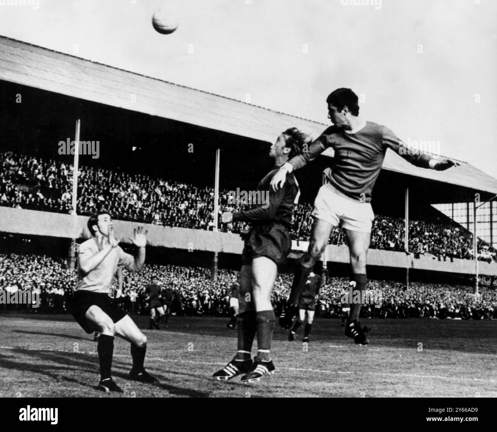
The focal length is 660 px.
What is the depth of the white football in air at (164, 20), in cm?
708.2
